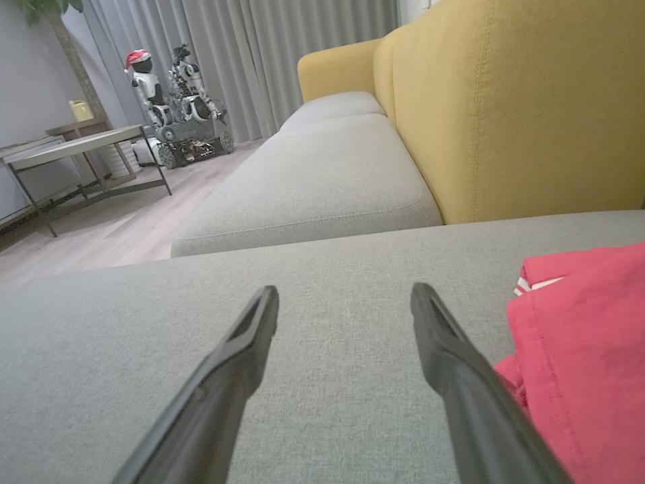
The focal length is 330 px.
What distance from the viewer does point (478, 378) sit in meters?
0.07

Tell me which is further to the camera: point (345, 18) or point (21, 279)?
point (345, 18)

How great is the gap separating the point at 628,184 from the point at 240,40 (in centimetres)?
370.7

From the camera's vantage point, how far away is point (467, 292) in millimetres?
283

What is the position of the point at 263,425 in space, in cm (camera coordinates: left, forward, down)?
(3.9, 21.2, 12.2)

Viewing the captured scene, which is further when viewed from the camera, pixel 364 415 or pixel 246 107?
pixel 246 107

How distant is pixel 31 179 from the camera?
222.0 centimetres

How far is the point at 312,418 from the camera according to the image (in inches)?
8.22

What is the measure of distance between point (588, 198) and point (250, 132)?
367.9 cm

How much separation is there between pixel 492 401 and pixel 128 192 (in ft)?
9.94

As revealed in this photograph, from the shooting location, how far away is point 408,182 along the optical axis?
0.69 metres

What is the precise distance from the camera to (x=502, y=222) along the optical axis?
0.41 m

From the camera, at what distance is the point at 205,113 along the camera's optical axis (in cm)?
330.8

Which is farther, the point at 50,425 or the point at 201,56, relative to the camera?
the point at 201,56

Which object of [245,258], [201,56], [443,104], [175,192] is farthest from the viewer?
[201,56]

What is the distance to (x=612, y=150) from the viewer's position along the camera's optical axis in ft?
1.52

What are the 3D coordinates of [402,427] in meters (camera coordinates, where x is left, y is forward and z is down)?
(-0.049, 0.191, 0.113)

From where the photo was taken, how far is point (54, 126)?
2.72 meters

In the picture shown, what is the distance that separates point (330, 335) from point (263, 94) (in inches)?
148.22

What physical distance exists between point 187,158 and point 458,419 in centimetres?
352.9

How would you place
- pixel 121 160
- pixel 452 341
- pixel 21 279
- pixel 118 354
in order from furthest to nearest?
pixel 121 160 > pixel 21 279 > pixel 118 354 > pixel 452 341

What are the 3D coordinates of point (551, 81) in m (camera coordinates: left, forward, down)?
(-0.304, 0.434, -0.214)

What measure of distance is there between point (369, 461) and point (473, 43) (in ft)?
1.72
